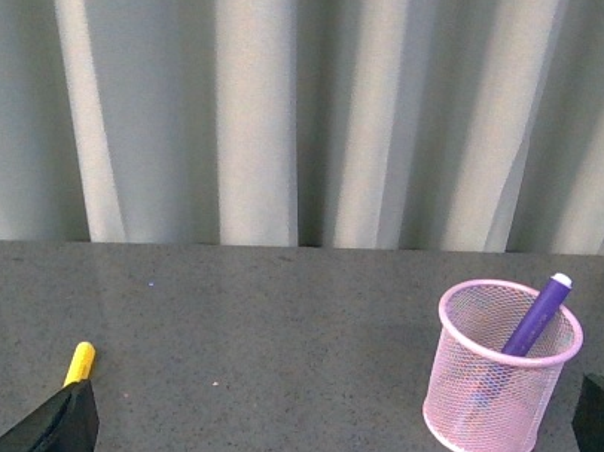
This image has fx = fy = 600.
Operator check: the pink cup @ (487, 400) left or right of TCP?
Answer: The pink cup @ (487, 400)? right.
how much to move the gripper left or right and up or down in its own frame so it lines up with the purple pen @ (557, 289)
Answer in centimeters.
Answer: The gripper should go 17.6 centimeters right and 13.0 centimeters down.
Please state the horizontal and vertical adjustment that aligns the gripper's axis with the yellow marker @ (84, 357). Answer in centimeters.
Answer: You'd move 15.9 centimeters left and 22.3 centimeters down.
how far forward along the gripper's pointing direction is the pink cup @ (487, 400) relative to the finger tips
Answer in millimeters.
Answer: The pink cup @ (487, 400): 211 millimeters.
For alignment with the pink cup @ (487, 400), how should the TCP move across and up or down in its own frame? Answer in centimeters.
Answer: To line the gripper up with the pink cup @ (487, 400) in its own frame, it should move 12.8 centimeters right and 18.9 centimeters down.
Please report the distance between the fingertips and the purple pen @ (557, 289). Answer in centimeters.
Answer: 33.3 centimeters, roughly.
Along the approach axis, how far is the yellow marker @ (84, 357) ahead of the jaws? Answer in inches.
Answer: Something like 11.8 inches.
